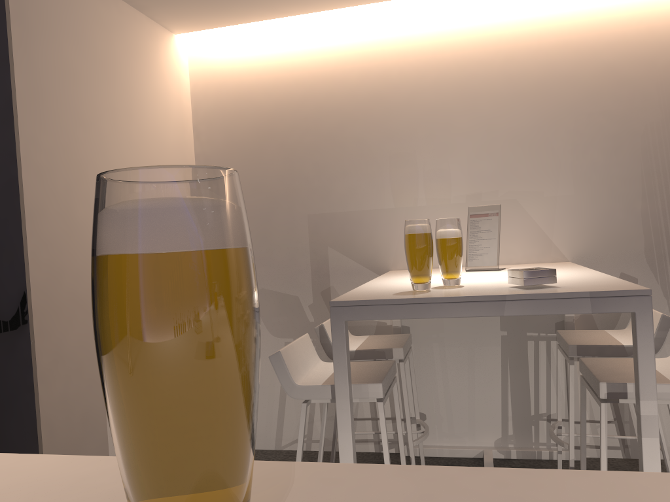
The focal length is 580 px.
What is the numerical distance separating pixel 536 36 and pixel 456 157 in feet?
2.56

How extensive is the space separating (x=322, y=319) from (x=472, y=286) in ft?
4.99

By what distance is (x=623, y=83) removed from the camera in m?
3.10

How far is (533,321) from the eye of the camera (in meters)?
3.25

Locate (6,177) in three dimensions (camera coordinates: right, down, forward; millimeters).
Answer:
(-1274, -286, 2253)

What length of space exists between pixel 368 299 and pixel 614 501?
5.01 ft

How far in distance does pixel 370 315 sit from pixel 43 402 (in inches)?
54.4

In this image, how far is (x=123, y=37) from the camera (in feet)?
9.81

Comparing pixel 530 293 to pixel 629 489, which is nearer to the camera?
pixel 629 489

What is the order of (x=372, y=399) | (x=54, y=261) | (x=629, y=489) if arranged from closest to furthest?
(x=629, y=489)
(x=372, y=399)
(x=54, y=261)

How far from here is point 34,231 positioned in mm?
2306

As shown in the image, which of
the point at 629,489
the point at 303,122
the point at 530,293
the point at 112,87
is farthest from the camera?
the point at 303,122

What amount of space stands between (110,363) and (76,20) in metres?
2.75

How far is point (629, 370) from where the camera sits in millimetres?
2132

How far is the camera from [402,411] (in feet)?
11.1

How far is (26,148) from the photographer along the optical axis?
2.29m

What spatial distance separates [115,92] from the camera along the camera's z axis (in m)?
2.90

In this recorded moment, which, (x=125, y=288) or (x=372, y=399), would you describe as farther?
(x=372, y=399)

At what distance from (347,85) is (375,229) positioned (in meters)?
0.87

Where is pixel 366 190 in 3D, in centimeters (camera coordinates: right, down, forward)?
(19, -36, 345)

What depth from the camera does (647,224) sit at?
3.10 metres

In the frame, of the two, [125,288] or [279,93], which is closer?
[125,288]

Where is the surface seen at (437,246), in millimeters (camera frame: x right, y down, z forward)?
(392, -19, 2220)
